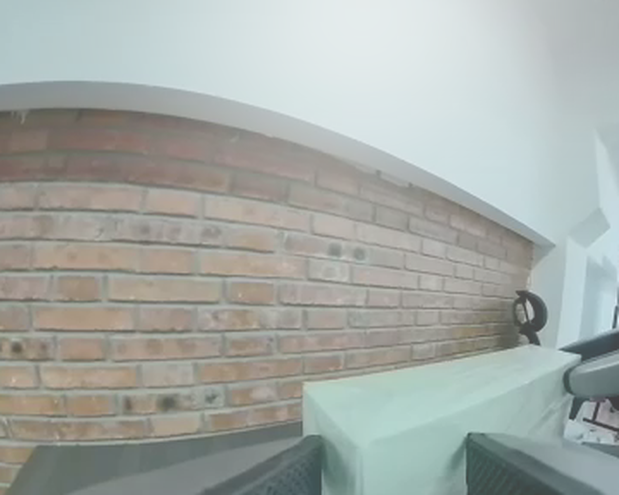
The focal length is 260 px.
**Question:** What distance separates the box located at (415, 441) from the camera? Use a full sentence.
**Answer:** Looking through the camera, the box located at (415, 441) is about 66 millimeters away.

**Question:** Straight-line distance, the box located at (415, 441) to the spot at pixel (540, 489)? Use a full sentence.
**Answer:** The spot at pixel (540, 489) lies at a distance from the box located at (415, 441) of about 44 millimeters.

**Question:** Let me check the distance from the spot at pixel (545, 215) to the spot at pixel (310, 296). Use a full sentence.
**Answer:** The spot at pixel (545, 215) and the spot at pixel (310, 296) sit about 1112 millimeters from each other.

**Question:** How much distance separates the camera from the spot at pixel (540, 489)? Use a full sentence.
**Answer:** The z-distance from the camera to the spot at pixel (540, 489) is 28 millimeters.

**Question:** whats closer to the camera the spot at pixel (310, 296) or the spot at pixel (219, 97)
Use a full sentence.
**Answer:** Between the spot at pixel (310, 296) and the spot at pixel (219, 97), the one closer to the camera is the spot at pixel (219, 97).

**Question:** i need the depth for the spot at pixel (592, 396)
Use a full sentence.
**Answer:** Looking through the camera, the spot at pixel (592, 396) is about 88 millimeters away.

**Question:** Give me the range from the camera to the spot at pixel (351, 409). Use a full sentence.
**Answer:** The estimated depth of the spot at pixel (351, 409) from the camera is 84 millimeters.

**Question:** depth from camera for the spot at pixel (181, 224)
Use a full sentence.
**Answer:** The picture puts the spot at pixel (181, 224) at a depth of 560 millimeters.

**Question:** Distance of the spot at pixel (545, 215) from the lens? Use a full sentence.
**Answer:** The picture puts the spot at pixel (545, 215) at a depth of 873 millimeters.

